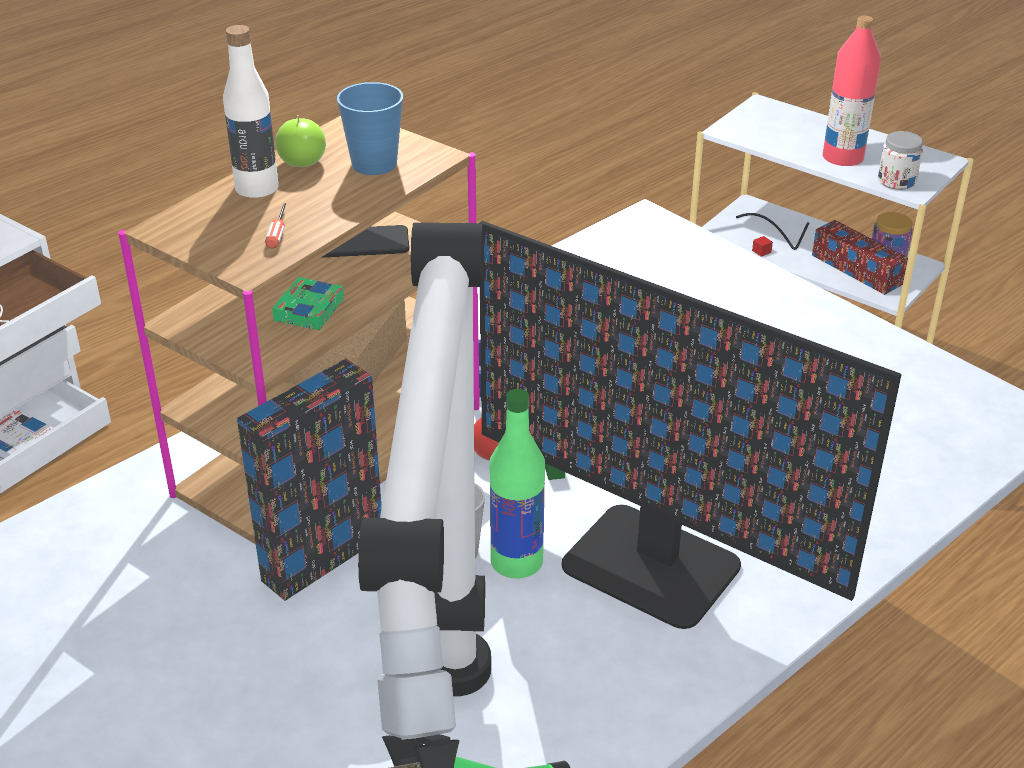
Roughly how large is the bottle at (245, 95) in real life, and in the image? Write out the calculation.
True size ≈ 23.6 cm
Edge pixels: (237, 25), (257, 196)
Apparent size = √((257 − 237)² + (196 − 25)²) = 172 px
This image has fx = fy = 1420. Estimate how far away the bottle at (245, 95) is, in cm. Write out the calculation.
Distance from the camera = focal length × true size ÷ apparent size = 1420 × 23.6 ÷ 172 = 194.8 cm
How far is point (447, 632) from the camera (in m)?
1.804
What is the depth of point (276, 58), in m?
5.308
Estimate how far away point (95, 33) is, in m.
5.485
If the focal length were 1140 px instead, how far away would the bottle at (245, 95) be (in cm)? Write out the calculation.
Distance from the camera = focal length × true size ÷ apparent size = 1140 × 23.6 ÷ 172 = 156.4 cm
